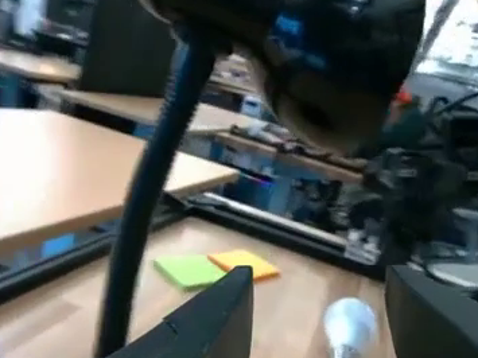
Query: Suppose the planner mirrors the frame horizontally. Which side, right or left, holds the lightbulb at x=350, y=315?
Result: left
Query: Comparing closeness to the camera, which of these claims is accurate: the lightbulb at x=350, y=315 is nearer or the lamp shade at x=319, y=22 is nearer?
Result: the lamp shade is nearer
Query: If I push the lightbulb at x=350, y=315 from its right side, will it move away from the centre or toward the centre of the photo?
Result: toward the centre
Query: Which way does the lamp shade at x=319, y=22 travel if it's shoved outward, away from the photo's middle, left or right?
Result: right
Query: If a function returns true when its first argument is nearer the camera, does `check(the lightbulb at x=350, y=315, the lamp shade at x=319, y=22)` return true?
Result: no
